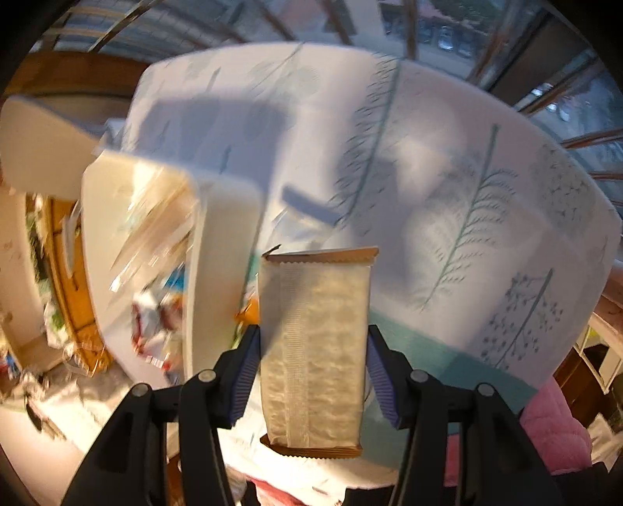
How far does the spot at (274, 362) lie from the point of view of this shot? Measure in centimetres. around 10.7 cm
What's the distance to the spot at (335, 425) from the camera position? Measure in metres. around 0.106 m
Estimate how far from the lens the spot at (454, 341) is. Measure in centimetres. around 16.9 cm
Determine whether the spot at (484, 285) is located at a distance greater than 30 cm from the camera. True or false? false
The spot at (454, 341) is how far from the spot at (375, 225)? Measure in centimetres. around 11.7 cm
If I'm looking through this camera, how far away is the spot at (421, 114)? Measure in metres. around 0.132 m
